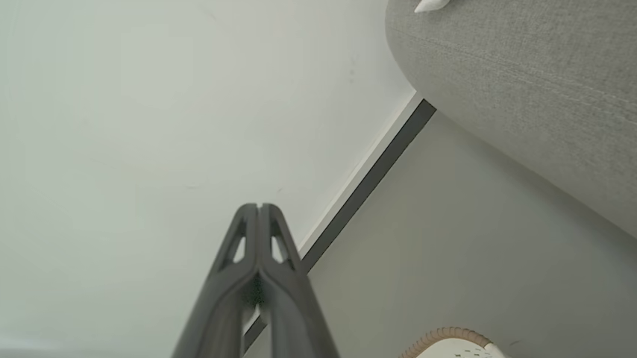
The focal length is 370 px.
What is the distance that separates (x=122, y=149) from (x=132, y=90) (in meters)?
0.122

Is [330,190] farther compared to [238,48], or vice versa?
[330,190]

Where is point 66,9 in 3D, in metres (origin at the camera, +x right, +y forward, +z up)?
(-0.403, 0.534, 0.276)

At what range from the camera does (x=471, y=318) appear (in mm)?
566

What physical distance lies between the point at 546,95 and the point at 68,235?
0.858 metres

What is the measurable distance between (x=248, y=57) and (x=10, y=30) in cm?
39.5

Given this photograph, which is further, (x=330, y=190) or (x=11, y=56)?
(x=330, y=190)

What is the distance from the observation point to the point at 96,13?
1.799 feet

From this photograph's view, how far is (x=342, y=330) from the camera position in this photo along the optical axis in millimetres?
770

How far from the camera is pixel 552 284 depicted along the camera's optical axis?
0.500 meters

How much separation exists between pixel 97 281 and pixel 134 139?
39.7 cm

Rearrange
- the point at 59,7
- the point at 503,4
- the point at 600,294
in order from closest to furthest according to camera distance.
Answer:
1. the point at 503,4
2. the point at 600,294
3. the point at 59,7

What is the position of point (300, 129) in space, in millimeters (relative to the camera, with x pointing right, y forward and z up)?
(-38, 749, 101)

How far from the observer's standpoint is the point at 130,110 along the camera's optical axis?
0.638 m

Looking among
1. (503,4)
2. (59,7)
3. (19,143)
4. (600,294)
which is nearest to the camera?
(503,4)

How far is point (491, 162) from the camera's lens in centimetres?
64.9

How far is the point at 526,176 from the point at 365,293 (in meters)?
0.362

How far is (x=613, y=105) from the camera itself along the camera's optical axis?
203 millimetres

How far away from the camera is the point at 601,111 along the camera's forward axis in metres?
0.211

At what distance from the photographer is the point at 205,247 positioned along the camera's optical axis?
833 mm

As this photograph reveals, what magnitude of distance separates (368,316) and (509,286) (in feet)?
0.916

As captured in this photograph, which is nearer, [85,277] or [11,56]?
[11,56]

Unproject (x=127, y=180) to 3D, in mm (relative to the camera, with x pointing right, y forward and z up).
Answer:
(-392, 703, -3)
